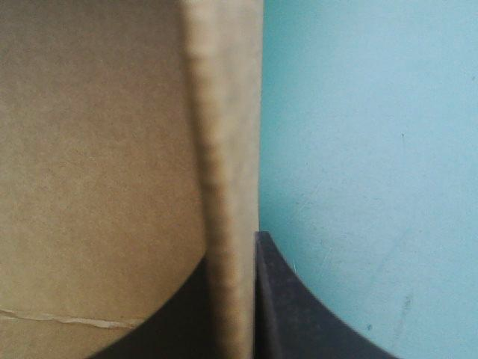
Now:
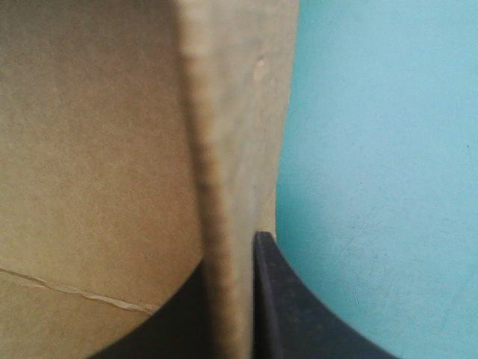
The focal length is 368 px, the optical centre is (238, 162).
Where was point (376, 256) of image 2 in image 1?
[315, 229]
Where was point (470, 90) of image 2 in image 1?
[410, 85]
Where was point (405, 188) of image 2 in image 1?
[345, 171]
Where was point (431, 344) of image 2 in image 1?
[357, 307]
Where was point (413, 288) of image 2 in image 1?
[345, 258]
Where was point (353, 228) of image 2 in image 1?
[297, 204]
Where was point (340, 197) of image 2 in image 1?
[288, 177]
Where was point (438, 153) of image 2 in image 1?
[377, 140]
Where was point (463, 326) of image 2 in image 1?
[386, 292]
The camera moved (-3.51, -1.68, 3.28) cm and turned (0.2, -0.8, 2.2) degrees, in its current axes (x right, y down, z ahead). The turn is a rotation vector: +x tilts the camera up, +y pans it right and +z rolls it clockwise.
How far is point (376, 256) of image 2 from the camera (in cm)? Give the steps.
In image 1: (315, 229)
Lens distortion: small
Corrected for the turn = (315, 229) rotated by (-0.2, 0.8, -2.2) degrees = (323, 227)
Shift in x = 323 − 376 = -53 px
Pixels from centre = 323 − 238 = 85 px
Depth = (focal length × move right − pixels from centre × move ahead) / shift = (368 × (-3.51) − 85 × 3.28) / (-53) = (-1291.68 − 278.8) / (-53) = -1570.48 / (-53) = 29.6 cm
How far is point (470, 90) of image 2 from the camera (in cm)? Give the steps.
In image 1: (410, 85)
Lens distortion: small
Corrected for the turn = (410, 85) rotated by (-0.2, 0.8, -2.2) degrees = (413, 79)
Shift in x = 413 − 470 = -57 px
Pixels from centre = 413 − 238 = 175 px
Depth = (focal length × move right − pixels from centre × move ahead) / shift = (368 × (-3.51) − 175 × 3.28) / (-57) = (-1291.68 − 574) / (-57) = -1865.68 / (-57) = 32.7 cm
